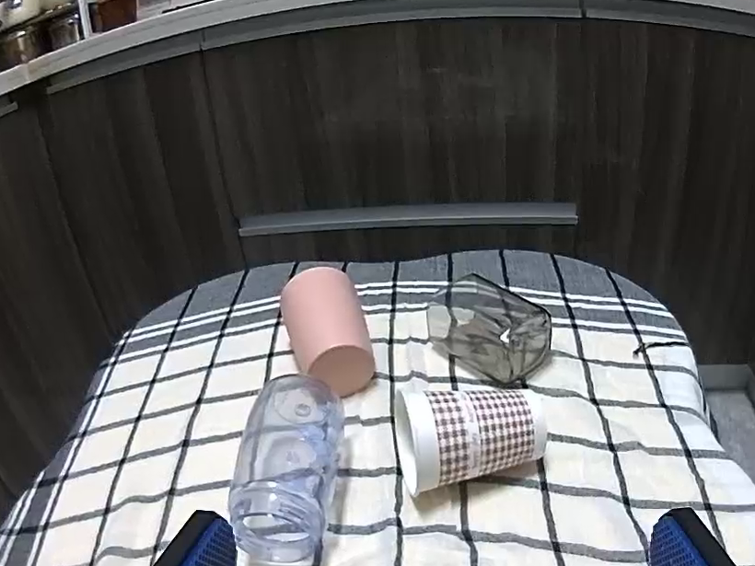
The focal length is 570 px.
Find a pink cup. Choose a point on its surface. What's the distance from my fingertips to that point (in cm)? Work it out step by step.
Where the fingertips would meet: at (447, 515), depth ≈ 12.9 cm
Pink cup: at (329, 332), depth ≈ 45.5 cm
Forward = object depth - fingertip depth = 45.5 - 12.9 = 32.6 cm
Right of the fingertips ≈ -9.3 cm
Down from the fingertips ≈ -5.8 cm
Distance = sqrt(forward^2 + right^2 + down^2) = sqrt(32.6^2 + (-9.3)^2 + (-5.8)^2) = 34.4 cm
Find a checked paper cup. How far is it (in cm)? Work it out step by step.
Pixel: (471, 438)
Opposite edges: (464, 389), (478, 478)
Apparent size = sqrt((478 - 464)^2 + (478 - 389)^2) = 90 px
True size ≈ 6.0 cm
Depth = focal length * true size / apparent size = 570 * 6.0 / 90 = 38.0 cm
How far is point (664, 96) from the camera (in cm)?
76.4
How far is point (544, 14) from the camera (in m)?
0.705
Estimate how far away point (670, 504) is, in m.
0.360
